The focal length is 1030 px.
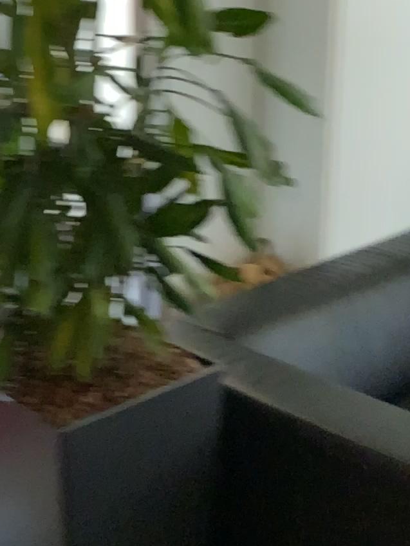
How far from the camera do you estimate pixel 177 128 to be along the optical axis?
1.62m

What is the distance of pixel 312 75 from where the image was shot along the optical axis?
2743 mm

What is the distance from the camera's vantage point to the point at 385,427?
1987mm

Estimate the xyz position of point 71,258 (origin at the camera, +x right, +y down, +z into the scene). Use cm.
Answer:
(-22, -2, 168)

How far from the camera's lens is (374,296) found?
2650mm

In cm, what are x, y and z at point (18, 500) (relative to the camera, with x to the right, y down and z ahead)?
(-36, 43, 198)

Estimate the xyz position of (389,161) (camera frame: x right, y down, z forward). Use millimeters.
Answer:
(534, -321, 2973)

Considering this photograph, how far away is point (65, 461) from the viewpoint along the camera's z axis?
1.82 metres

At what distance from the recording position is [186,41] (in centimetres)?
164

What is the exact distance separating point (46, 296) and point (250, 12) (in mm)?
587

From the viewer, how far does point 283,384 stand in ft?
6.96

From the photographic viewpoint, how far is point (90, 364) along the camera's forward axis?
6.24 ft

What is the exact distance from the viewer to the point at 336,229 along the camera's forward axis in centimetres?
290
